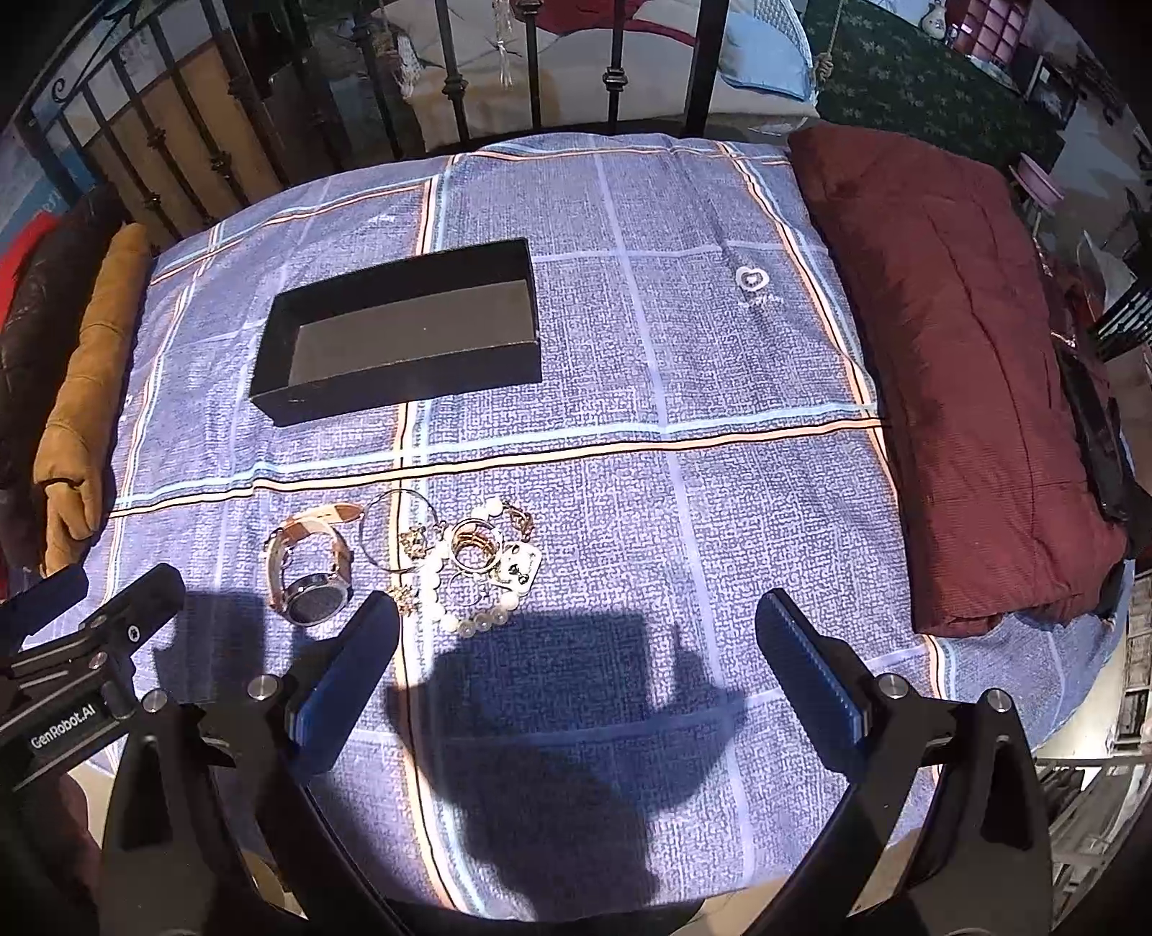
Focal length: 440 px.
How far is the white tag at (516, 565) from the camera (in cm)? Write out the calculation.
True span ~ 2.6 cm
Edge pixels: (507, 587), (527, 543)
Span in pixels = sqrt((527 - 507)**2 + (587 - 543)**2) = 48 px
Distance = focal length * true span / span in pixels = 440 * 2.6 / 48 = 23.8 cm
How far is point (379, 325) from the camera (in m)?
0.299
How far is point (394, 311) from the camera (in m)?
0.303
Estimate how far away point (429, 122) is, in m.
0.797
